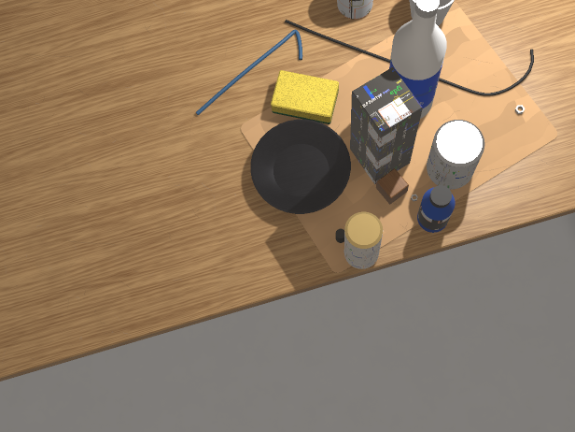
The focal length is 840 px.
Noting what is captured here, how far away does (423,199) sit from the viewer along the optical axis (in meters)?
1.22

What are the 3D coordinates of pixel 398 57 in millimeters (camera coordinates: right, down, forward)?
(155, -221, 1166)

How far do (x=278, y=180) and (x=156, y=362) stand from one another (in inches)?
32.23

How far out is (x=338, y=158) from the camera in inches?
51.73

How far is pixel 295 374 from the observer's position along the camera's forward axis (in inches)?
76.52

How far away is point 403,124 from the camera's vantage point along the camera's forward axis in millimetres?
1130

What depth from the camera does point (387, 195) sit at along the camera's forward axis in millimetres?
1276

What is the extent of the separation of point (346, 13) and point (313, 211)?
34.9 centimetres

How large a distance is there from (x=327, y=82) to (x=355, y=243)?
31.0 cm

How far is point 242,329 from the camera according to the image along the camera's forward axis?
1981mm

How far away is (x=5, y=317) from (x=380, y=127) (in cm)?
64.7

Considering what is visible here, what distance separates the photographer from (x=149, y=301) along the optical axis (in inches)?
50.50

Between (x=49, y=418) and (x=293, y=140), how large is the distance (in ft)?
3.35

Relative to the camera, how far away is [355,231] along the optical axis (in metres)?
1.15

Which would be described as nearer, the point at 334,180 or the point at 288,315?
the point at 334,180

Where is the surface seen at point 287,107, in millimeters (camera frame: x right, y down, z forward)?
(-1, -172, 1324)

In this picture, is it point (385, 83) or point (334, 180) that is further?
point (334, 180)

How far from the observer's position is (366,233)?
115.2cm

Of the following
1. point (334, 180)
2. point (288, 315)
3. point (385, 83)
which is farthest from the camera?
point (288, 315)

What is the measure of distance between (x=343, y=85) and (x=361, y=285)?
0.74 metres

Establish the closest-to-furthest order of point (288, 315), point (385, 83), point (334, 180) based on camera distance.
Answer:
point (385, 83) < point (334, 180) < point (288, 315)

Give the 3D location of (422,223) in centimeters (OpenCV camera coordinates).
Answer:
(20.5, 1.1, 126.6)
